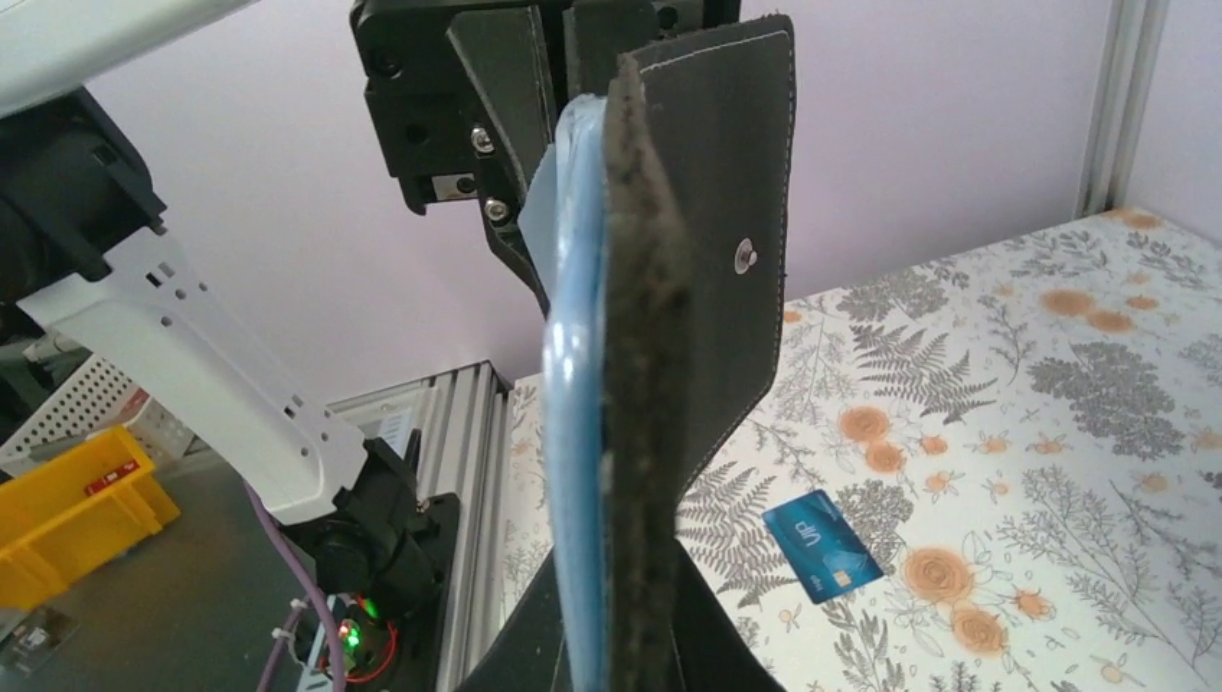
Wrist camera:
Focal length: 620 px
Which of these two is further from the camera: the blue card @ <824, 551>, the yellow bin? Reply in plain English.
Seen from the camera, of the blue card @ <824, 551> and the yellow bin the further one is the yellow bin.
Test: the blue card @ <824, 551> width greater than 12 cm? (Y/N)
N.
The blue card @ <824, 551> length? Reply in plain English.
The longest visible dimension of the blue card @ <824, 551> is 8.0 cm.
